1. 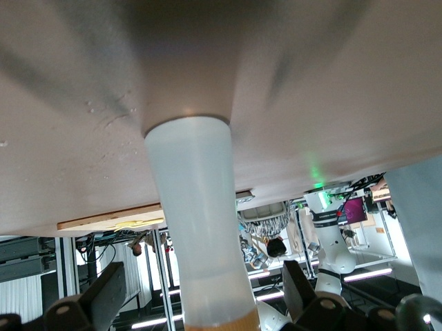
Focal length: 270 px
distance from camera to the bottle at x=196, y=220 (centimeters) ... 18.3
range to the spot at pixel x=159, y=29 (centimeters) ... 10.5
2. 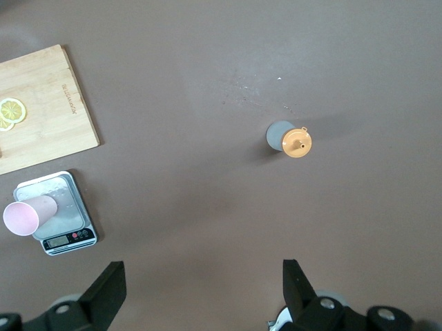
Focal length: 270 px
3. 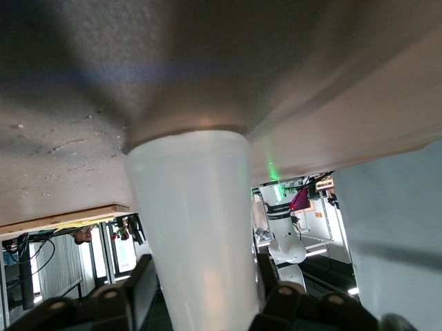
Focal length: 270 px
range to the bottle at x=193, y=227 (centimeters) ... 12.5
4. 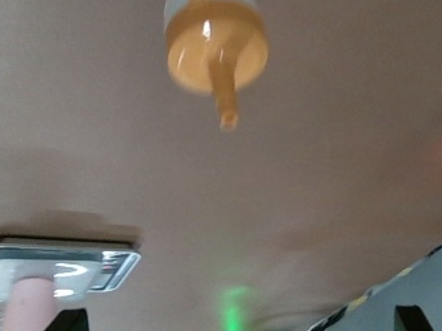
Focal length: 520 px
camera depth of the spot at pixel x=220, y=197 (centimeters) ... 71.9
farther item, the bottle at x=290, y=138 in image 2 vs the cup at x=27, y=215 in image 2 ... cup
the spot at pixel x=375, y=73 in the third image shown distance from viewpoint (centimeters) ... 9.7
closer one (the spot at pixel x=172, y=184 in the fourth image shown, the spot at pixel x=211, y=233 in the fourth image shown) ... spot at pixel x=172, y=184 in the fourth image shown
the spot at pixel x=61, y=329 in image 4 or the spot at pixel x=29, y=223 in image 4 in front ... spot at pixel x=61, y=329 in image 4
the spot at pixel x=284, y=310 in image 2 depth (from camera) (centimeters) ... 72.4
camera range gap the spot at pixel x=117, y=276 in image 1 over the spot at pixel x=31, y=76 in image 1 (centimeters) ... 2.1
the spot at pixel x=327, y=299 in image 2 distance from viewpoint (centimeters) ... 10.7
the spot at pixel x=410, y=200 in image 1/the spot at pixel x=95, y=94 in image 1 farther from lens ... spot at pixel x=410, y=200 in image 1
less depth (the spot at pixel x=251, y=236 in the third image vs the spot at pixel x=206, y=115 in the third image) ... spot at pixel x=206, y=115 in the third image
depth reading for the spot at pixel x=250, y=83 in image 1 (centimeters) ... 16.1
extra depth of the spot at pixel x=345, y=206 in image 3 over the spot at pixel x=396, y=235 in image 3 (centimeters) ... 45.8
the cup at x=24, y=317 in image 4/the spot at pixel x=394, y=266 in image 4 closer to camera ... cup at x=24, y=317 in image 4
